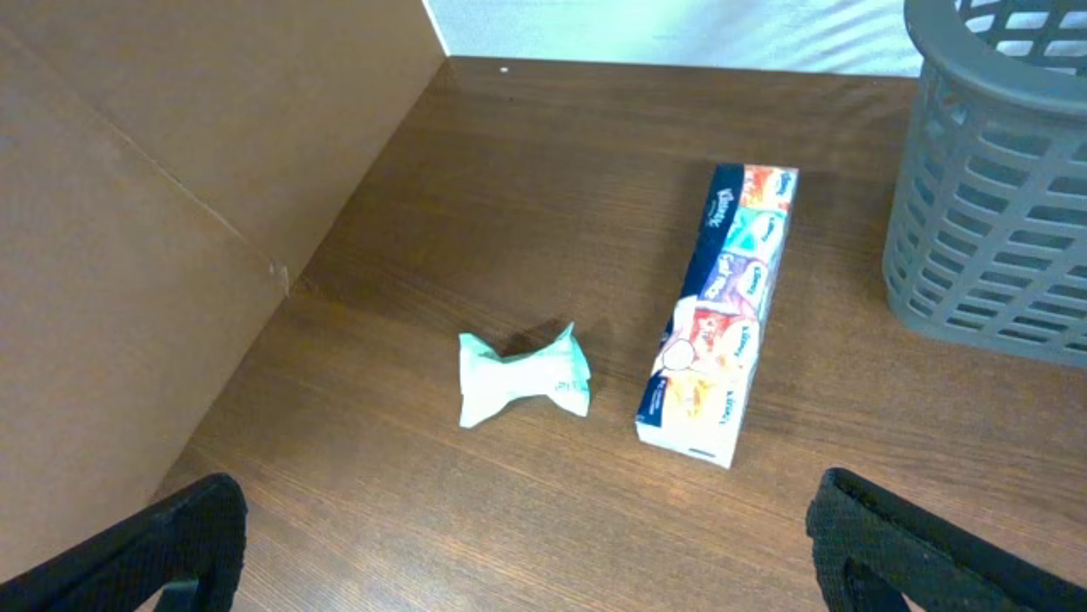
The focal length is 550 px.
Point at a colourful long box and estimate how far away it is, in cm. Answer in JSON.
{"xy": [688, 419], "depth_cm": 40.5}
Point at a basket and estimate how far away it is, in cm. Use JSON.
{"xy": [987, 232], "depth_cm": 29.9}
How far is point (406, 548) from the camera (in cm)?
46.8
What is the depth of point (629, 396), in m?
0.483
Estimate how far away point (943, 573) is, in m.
0.066
